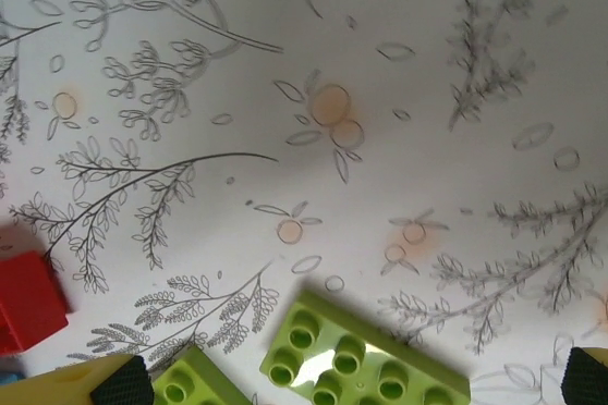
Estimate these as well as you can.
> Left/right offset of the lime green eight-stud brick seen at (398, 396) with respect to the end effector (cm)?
1.3 cm to the right
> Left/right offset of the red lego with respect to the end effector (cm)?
11.6 cm to the left
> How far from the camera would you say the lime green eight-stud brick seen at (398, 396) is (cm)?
13.2 cm
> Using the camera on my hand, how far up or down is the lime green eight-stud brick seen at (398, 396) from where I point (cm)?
3.8 cm down
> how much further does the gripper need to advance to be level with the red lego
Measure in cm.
5.4 cm
